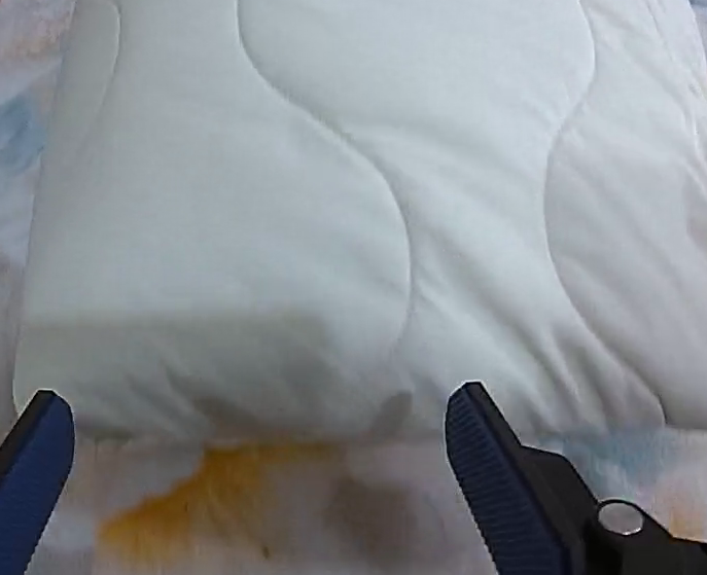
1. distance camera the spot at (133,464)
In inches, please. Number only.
7.5
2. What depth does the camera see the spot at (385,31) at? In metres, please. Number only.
0.148
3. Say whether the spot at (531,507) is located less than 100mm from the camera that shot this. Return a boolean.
true
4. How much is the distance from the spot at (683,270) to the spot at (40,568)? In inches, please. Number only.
7.9
